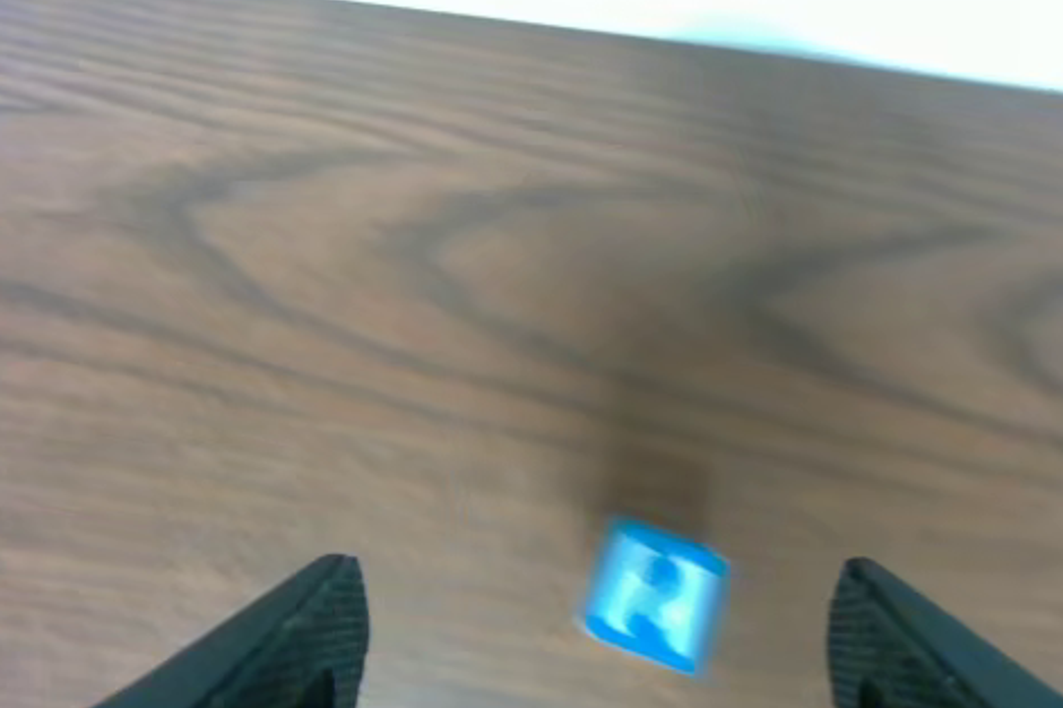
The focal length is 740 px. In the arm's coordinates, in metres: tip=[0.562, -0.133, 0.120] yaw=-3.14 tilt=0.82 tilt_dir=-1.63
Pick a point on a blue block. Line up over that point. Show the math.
Blue block: at (659, 586)
Going straight down, the gripper lands at: (559, 607)
Offset right in the picture ~ 0.024 m
Offset up in the picture ~ 0.005 m
Picture right, in the arm's axes = (cos(yaw), sin(yaw)) = (cos(-3.14), sin(-3.14)) = (-1.000, -0.002)
Picture up, in the arm's axes = (-sin(yaw), cos(yaw)) = (0.002, -1.000)
Move = offset right * picture right + offset up * picture up = 0.024 * (-1.000, -0.002) + 0.005 * (0.002, -1.000) = (-0.024, -0.005) m
New position = tip + move = (0.562, -0.133) + (-0.024, -0.005) = (0.538, -0.138) m
Distance to move = sqrt((-0.024)**2 + (-0.005)**2) = 0.025 m
Lined up to begin with (within 0.02 m)? 0.025 >= 0.02, so no
